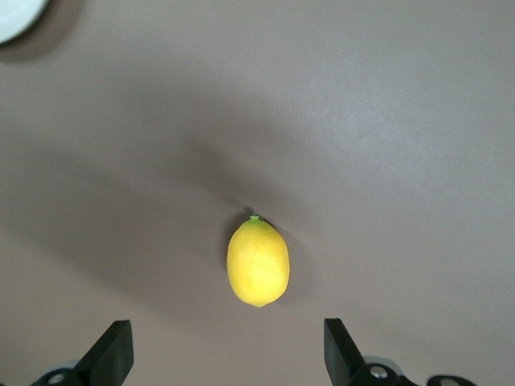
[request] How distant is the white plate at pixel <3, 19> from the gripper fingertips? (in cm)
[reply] 37.7 centimetres
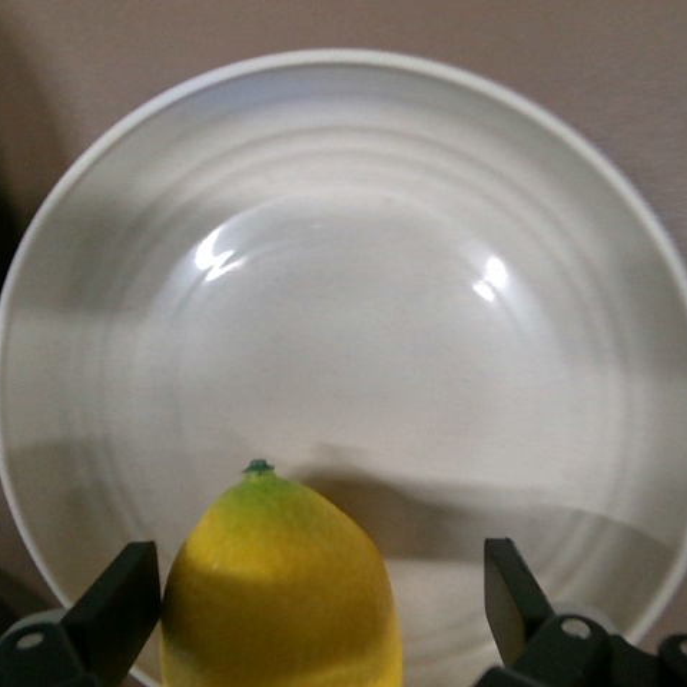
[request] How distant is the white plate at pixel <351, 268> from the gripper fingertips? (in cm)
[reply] 8.2 centimetres
